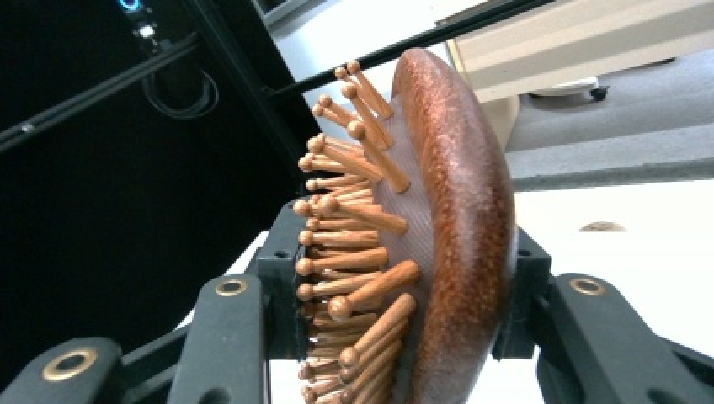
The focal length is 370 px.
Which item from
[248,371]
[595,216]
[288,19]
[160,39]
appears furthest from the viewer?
[288,19]

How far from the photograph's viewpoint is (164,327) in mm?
1357

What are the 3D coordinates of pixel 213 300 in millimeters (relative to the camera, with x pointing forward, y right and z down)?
(68, -27, 18)

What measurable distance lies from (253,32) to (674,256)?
1.419 m

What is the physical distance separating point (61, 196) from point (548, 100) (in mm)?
2090

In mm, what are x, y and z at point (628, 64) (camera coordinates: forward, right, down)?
(1149, 863, -433)

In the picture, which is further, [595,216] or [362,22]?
[362,22]

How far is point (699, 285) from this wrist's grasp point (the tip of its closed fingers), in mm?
309

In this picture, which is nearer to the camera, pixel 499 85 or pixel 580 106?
pixel 499 85

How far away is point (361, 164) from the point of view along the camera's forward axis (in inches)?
3.65

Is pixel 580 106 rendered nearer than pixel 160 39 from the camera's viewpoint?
No

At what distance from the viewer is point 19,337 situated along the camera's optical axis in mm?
1039

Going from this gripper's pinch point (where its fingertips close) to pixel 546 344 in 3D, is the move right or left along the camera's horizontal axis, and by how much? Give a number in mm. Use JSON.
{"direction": "right", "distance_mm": 30}

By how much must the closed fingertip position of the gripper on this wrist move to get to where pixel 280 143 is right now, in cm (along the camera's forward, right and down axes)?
(147.0, -33.5, -25.6)

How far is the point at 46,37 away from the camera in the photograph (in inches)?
42.90

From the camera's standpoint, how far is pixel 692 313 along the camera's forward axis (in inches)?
10.42

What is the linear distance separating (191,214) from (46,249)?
0.464 m

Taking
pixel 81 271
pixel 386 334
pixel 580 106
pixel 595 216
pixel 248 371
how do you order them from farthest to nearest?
pixel 580 106, pixel 81 271, pixel 595 216, pixel 386 334, pixel 248 371

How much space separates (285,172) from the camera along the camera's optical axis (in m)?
1.709

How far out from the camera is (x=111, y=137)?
48.41 inches

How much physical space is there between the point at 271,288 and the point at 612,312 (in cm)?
6.5

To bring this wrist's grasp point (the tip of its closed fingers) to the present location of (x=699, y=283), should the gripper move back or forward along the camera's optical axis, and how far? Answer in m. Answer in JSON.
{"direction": "forward", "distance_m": 0.167}

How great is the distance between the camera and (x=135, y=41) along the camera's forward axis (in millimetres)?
1271

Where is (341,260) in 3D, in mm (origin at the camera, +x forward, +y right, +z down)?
(83, -3, 13)

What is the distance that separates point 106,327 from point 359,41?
1360 millimetres

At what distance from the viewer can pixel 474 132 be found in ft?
0.213

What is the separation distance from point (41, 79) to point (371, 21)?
3.521 feet
